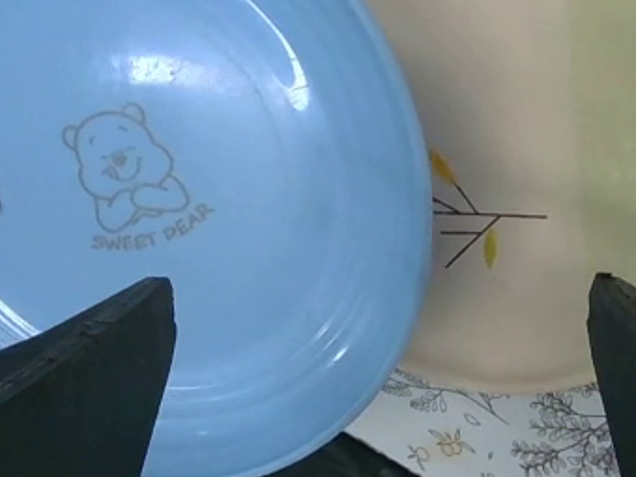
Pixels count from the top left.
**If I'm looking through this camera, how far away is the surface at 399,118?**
Approximately 174mm

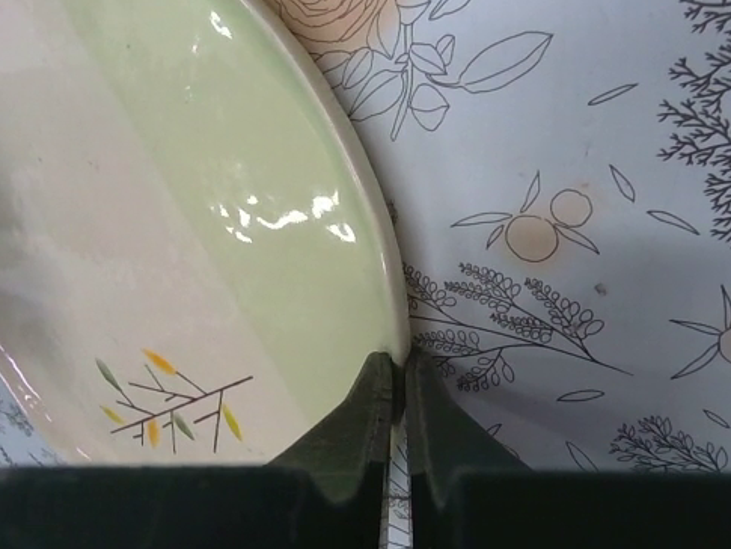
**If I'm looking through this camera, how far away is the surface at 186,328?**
Approximately 186mm

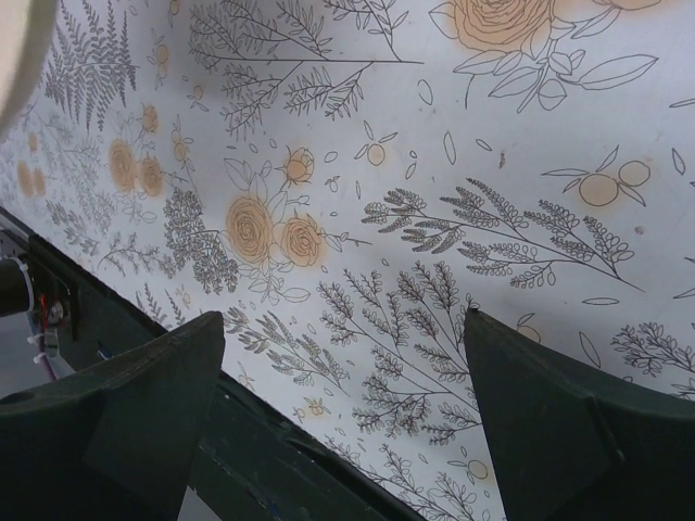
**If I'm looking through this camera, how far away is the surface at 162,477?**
Approximately 98mm

